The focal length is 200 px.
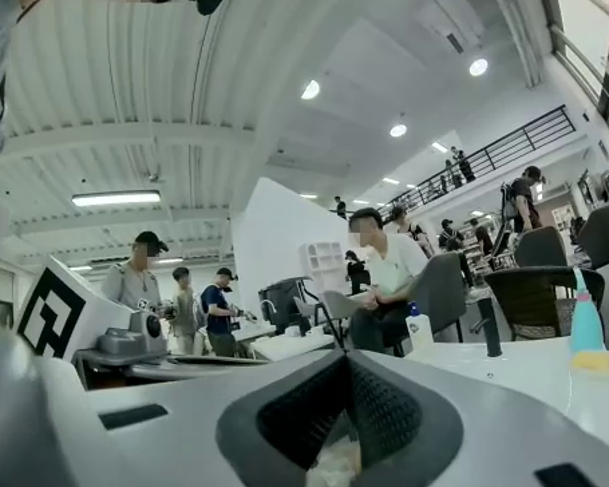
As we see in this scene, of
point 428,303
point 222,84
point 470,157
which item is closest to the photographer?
point 428,303

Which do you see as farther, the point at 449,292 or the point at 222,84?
the point at 222,84

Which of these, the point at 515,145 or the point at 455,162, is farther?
the point at 455,162

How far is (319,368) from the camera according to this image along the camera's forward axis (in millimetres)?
87

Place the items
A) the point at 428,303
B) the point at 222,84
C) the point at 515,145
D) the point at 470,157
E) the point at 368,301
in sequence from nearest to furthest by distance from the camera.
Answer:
1. the point at 428,303
2. the point at 368,301
3. the point at 222,84
4. the point at 515,145
5. the point at 470,157

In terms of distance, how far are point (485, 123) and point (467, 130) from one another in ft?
1.706

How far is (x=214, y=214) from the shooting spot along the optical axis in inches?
140.67

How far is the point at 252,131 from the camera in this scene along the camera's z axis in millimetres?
2067

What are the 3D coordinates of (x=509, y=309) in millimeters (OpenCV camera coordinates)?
(805, 265, 523)

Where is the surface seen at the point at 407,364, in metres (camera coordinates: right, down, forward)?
(0.044, 0.055, 0.074)

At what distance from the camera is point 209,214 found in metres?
3.534

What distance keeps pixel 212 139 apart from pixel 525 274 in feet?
8.090

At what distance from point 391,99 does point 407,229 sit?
4432mm

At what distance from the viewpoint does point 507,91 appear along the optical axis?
106.21 inches

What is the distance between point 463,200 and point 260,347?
223.70 inches

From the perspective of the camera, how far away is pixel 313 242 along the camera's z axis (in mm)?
4386

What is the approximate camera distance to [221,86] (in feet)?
4.970

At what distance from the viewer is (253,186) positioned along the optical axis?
9.120 ft

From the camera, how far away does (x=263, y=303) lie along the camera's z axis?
2.900 metres

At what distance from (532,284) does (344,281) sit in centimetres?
401.9

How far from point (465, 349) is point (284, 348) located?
3.332 ft

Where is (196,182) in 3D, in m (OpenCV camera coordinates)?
(-1.576, -0.868, 2.818)
